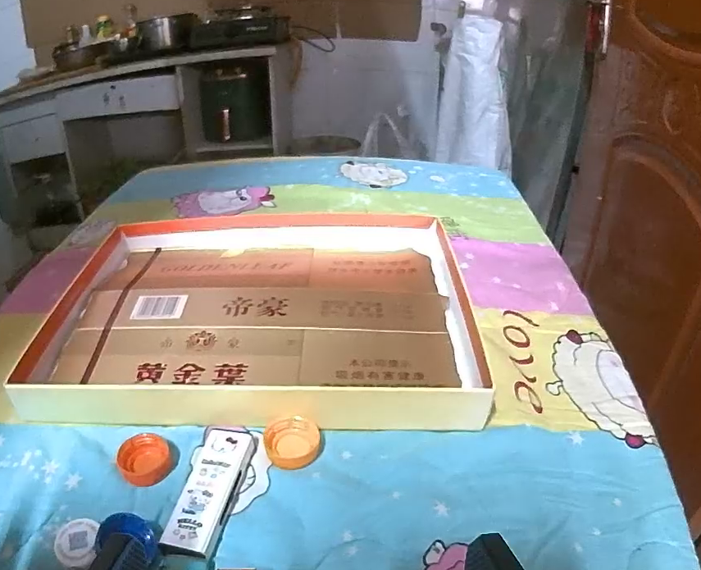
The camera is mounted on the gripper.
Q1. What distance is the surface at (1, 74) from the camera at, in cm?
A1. roughly 198.8 centimeters

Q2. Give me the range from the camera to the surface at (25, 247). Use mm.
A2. roughly 2008 millimeters

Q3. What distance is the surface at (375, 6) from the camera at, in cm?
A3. roughly 190.6 centimeters

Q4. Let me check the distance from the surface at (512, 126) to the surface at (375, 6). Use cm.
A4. roughly 79.9 centimeters

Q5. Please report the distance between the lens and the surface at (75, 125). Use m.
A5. roughly 1.719 meters

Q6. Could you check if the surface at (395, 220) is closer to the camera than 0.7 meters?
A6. yep

